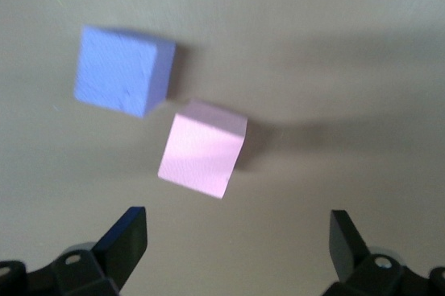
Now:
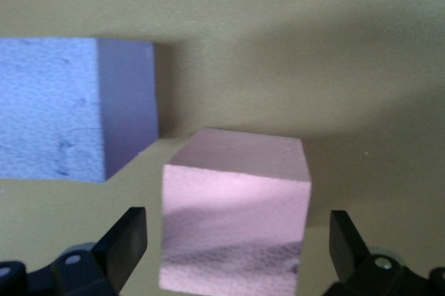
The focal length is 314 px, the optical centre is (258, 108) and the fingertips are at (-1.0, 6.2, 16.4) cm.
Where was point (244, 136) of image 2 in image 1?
[217, 109]
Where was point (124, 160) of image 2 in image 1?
[151, 107]
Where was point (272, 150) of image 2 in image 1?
[230, 119]
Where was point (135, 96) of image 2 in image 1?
[162, 74]
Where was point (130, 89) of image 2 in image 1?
[161, 70]
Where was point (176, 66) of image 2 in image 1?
[187, 60]
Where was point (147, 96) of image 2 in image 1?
[166, 75]
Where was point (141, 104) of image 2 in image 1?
[163, 79]
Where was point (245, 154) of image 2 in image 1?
[216, 118]
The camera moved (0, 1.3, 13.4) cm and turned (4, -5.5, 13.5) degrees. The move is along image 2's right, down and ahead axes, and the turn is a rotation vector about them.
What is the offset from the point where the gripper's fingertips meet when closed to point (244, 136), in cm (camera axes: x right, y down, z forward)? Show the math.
Same point in image 1: (217, 109)
Lens distortion: small
With the camera's turn undone = (217, 109) rotated by (-4, 5.5, -13.5) degrees = (251, 137)
Shift in x = 251 - 244 = 7 px, too small to triangulate
Estimated depth ≈ 17.5 cm
Right of the camera = (x - centre x) * depth / focal length = (244 - 258) * 17.5 / 314 = -0.8 cm
Down from the camera = (y - centre y) * depth / focal length = (136 - 108) * 17.5 / 314 = 1.6 cm
Offset = (right, down, depth) - fingertips = (-0.8, 1.6, 17.5) - (-1.0, 6.2, 16.4) = (0.2, -4.6, 1.1) cm
Between the fingers? no
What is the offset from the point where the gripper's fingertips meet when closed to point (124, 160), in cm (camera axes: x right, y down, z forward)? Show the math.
Same point in image 1: (151, 107)
Lens distortion: small
With the camera's turn undone = (151, 107) rotated by (-4, 5.5, -13.5) degrees = (188, 149)
Shift in x = 188 - 124 = 64 px
Pixels from centre = 188 - 258 = -70 px
Depth = (focal length * move right - pixels from centre * move ahead) / shift = (314 * 0 - (-70) * 13.4) / 64 = (0 - (-938)) / 64 = 938 / 64 = 14.7 cm
Right of the camera = (x - centre x) * depth / focal length = (124 - 258) * 14.7 / 314 = -6.3 cm
Down from the camera = (y - centre y) * depth / focal length = (160 - 108) * 14.7 / 314 = 2.4 cm
Offset = (right, down, depth) - fingertips = (-6.3, 2.4, 14.7) - (-1.0, 6.2, 16.4) = (-5.3, -3.8, -1.7) cm
Between the fingers? no
